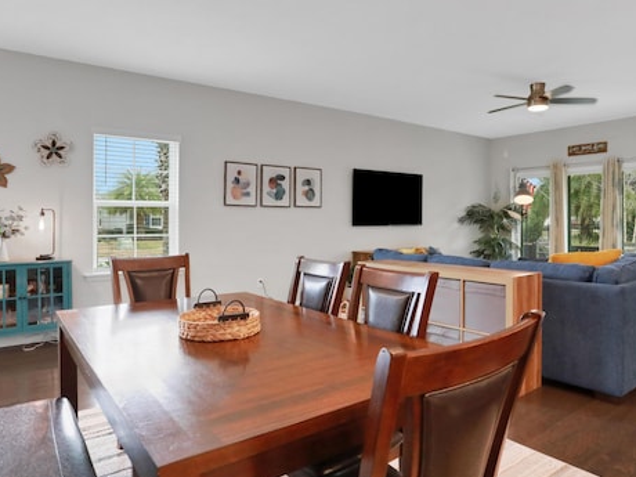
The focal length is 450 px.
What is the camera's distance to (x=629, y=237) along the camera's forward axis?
6536 millimetres

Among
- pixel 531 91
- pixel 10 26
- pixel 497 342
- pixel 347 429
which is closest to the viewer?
pixel 497 342

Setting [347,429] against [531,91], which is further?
[531,91]

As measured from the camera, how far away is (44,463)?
124 cm

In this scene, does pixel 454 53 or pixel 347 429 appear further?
pixel 454 53

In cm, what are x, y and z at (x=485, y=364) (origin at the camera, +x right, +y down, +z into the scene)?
(30, 22, 80)

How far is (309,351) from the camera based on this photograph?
4.48 ft

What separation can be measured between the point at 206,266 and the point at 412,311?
3.83m

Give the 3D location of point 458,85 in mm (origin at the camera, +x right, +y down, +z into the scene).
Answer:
(1580, -1724, 4913)

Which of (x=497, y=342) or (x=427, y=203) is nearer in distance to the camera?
(x=497, y=342)

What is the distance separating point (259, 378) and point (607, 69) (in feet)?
15.7

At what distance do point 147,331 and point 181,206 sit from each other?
3.48 m

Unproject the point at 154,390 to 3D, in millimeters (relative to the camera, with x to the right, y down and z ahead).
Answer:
(-375, 349, 1088)

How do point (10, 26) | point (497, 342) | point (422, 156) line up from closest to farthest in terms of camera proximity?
point (497, 342) → point (10, 26) → point (422, 156)

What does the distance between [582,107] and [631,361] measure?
164 inches

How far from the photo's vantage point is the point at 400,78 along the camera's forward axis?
4.73 metres

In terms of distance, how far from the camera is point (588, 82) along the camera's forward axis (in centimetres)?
465

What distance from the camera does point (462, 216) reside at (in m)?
7.81

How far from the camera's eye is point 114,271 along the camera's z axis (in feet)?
8.31

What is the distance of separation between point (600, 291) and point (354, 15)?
101 inches

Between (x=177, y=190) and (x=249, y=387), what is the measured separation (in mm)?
4172

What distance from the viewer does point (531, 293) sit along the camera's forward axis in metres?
2.90

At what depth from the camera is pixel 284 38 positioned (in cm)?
372
